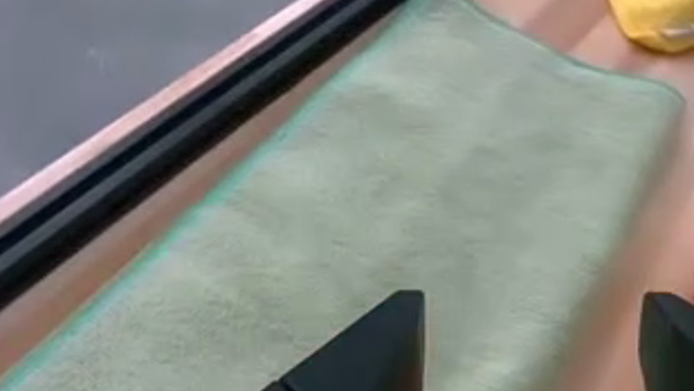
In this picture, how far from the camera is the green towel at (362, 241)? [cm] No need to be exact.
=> Approximately 33 centimetres.
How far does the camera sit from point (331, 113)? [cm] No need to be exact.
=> Approximately 37 centimetres.
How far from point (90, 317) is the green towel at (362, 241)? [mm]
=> Approximately 111 millimetres.
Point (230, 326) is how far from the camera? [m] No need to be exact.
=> Approximately 0.30 metres.
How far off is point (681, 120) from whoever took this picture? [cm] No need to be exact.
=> Approximately 38 centimetres.
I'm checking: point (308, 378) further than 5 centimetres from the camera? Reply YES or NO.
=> YES.
